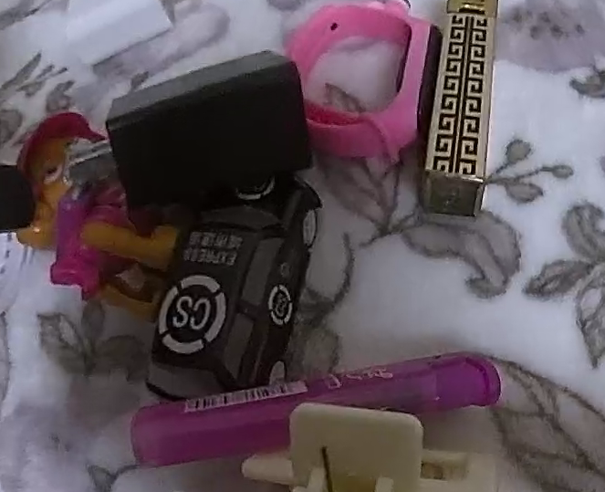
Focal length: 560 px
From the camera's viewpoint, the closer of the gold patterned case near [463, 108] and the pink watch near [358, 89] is the gold patterned case.
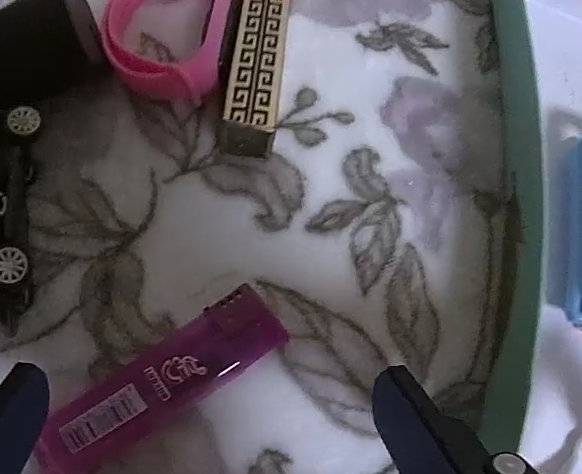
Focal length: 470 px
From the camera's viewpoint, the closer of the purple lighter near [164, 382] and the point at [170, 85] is the purple lighter near [164, 382].
